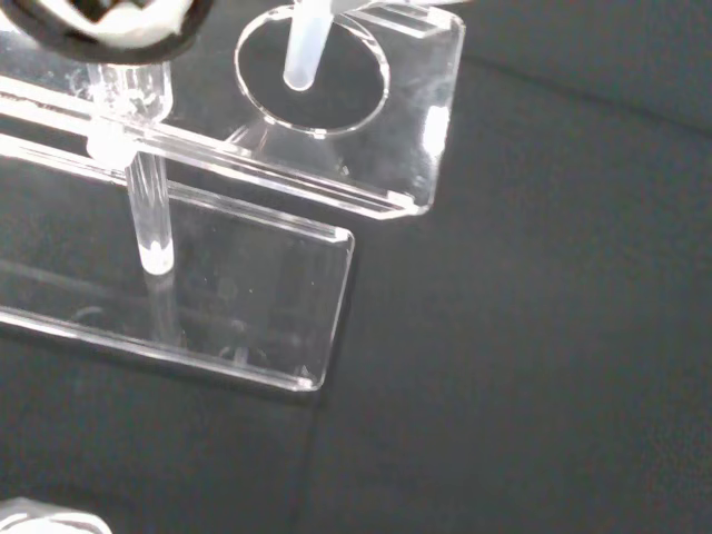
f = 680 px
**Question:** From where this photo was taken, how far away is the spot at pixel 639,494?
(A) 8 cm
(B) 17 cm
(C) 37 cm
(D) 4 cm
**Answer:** C

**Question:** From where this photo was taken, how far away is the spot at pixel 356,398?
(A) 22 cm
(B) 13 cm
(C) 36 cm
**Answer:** C

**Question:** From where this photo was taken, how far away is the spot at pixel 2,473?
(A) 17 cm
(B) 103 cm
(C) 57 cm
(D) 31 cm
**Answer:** D

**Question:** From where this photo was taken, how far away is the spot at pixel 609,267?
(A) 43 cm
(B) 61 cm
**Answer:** A

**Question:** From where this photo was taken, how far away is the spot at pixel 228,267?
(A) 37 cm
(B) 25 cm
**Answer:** A

